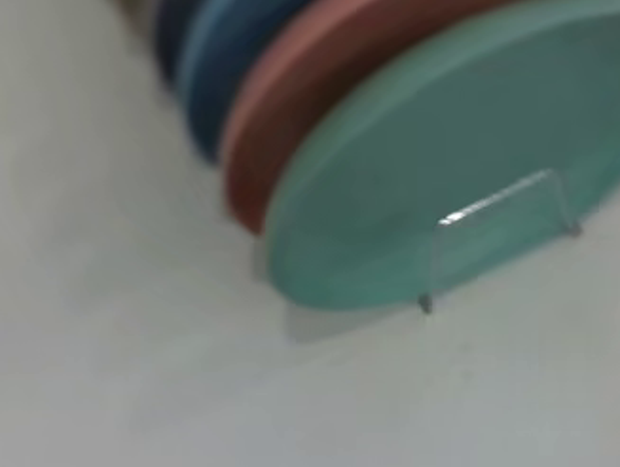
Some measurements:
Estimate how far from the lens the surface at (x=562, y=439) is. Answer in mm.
552 mm
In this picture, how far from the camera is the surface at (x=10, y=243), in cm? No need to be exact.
63 cm
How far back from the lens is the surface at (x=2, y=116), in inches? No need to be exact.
26 in
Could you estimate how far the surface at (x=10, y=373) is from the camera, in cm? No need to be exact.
61 cm
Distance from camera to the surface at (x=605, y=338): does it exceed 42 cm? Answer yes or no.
yes
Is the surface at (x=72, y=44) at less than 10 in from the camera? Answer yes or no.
no
